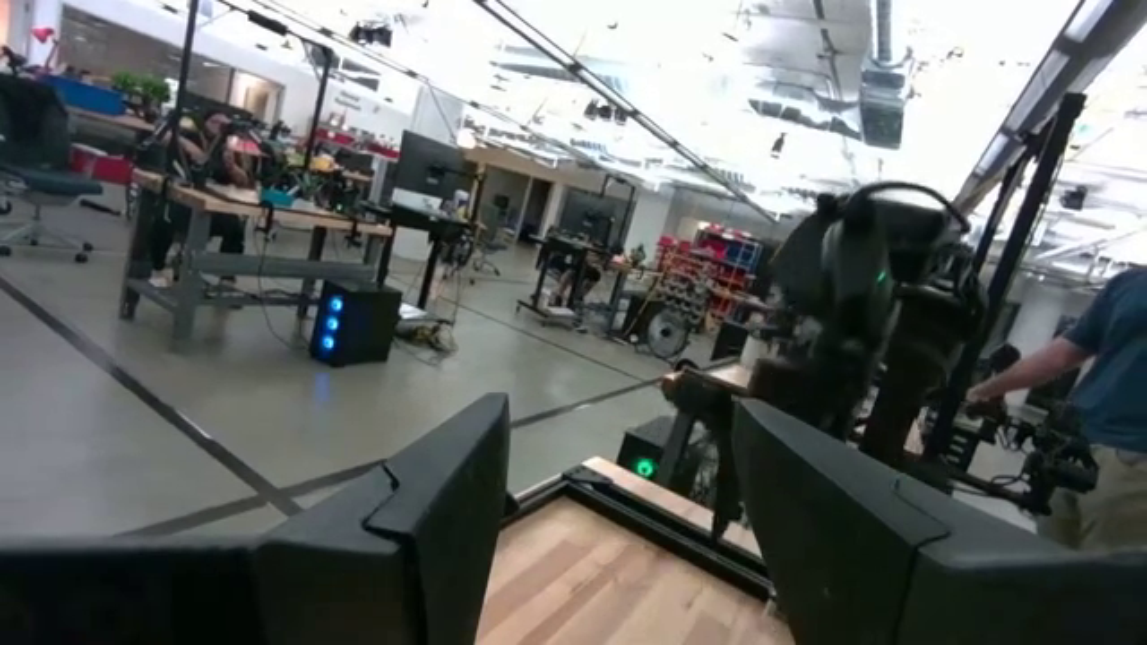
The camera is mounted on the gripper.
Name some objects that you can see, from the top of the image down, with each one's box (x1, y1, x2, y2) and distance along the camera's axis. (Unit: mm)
- blue bin: [39, 75, 125, 116]; 4154 mm
- green potted plant: [138, 75, 170, 108]; 4605 mm
- black computer monitor: [394, 131, 471, 201]; 4656 mm
- wooden workbench: [133, 168, 392, 236]; 2928 mm
- blue bin: [260, 188, 294, 208]; 3327 mm
- black computer monitor: [559, 188, 624, 247]; 5684 mm
- black computer tower: [310, 281, 401, 367]; 3611 mm
- wooden workbench: [479, 459, 792, 645]; 672 mm

